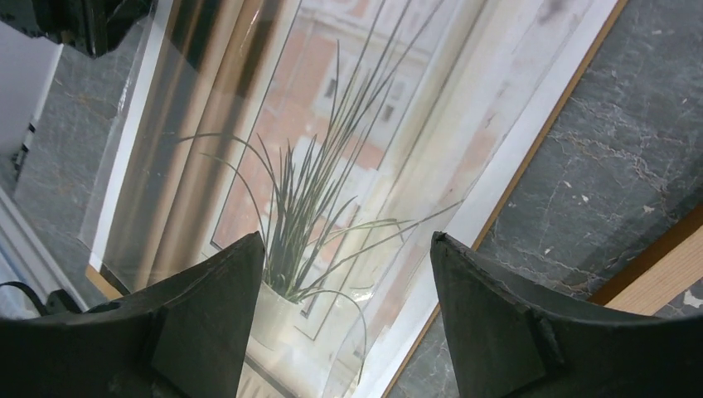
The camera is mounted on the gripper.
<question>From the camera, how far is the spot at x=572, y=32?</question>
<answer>6.9 inches</answer>
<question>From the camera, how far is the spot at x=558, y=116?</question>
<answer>7.2 inches</answer>
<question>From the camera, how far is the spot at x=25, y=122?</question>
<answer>15.4 inches</answer>
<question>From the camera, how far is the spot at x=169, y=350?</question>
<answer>2.9 inches</answer>
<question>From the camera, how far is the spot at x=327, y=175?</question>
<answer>9.4 inches</answer>
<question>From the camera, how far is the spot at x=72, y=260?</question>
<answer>14.6 inches</answer>
